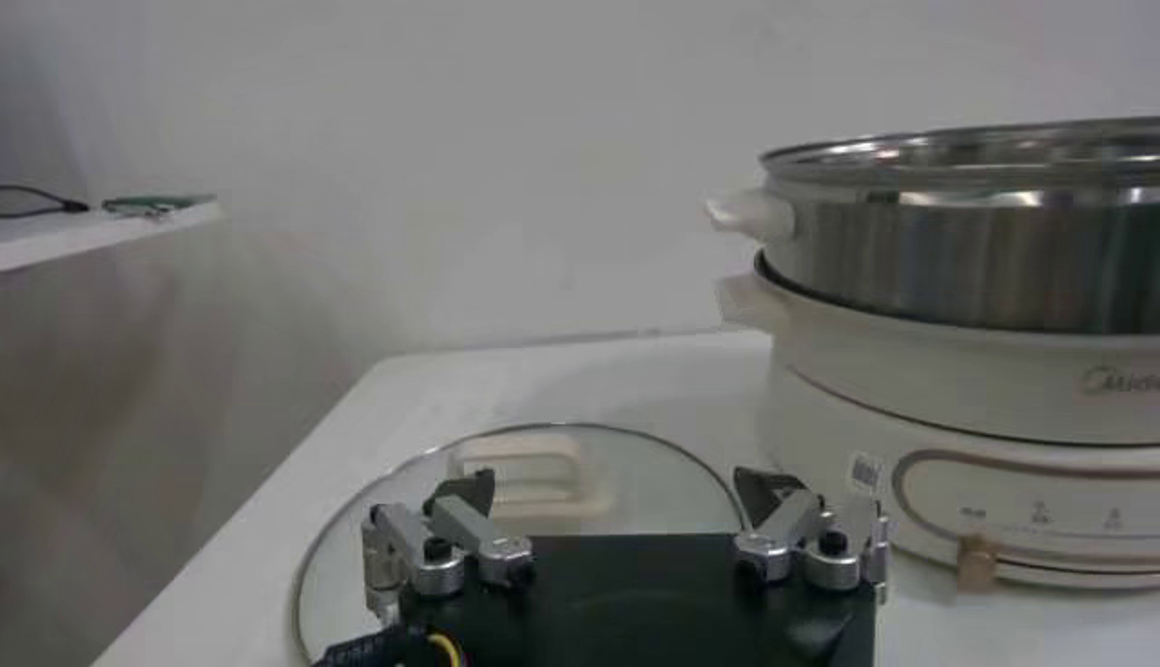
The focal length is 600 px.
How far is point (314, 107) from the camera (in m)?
0.651
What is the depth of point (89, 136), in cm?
67.2
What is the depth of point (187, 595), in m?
0.373
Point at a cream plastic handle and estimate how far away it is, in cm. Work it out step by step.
Location: (751, 214)
Opposite edges: (712, 226), (790, 210)
Size in pixels = √((790 - 712)² + (226 - 210)²) = 80 px
True size ≈ 4.6 cm
Depth = focal length · true size / size in pixels = 600 · 4.6 / 80 = 34.5 cm
